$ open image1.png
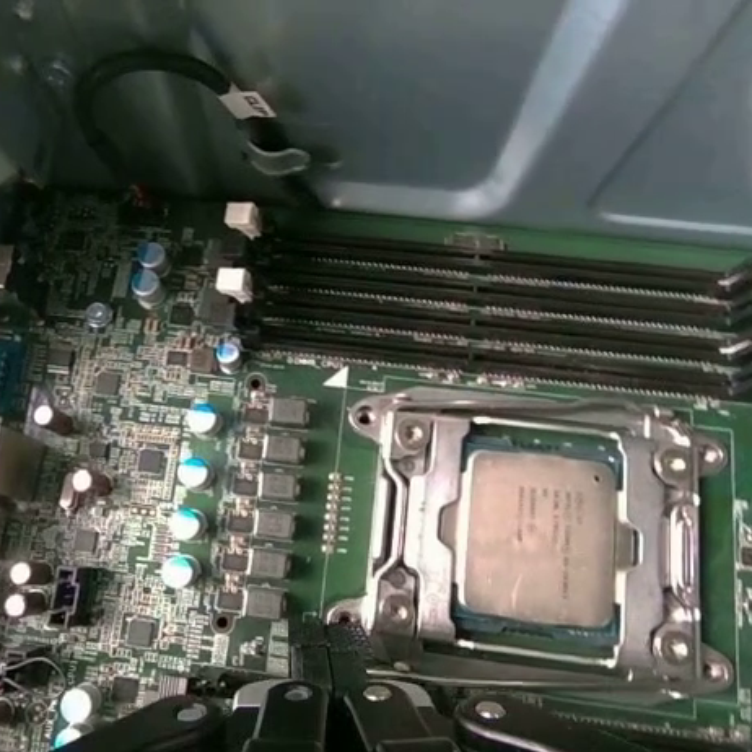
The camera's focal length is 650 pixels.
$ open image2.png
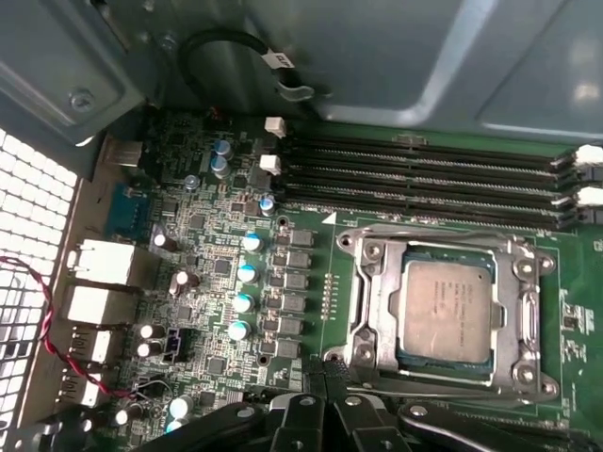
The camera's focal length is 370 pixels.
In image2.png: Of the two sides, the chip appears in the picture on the right.
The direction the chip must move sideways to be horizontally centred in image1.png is left.
